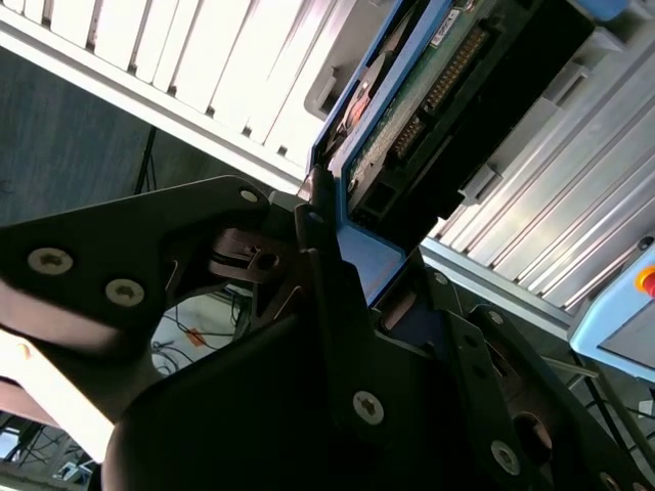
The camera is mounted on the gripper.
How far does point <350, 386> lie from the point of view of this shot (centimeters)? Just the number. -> 6.9
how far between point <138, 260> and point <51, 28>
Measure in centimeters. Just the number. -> 40.8
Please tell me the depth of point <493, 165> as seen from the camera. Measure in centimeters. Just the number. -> 40.4
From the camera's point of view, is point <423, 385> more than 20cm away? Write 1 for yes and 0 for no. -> 0
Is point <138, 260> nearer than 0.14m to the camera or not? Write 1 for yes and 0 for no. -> 1
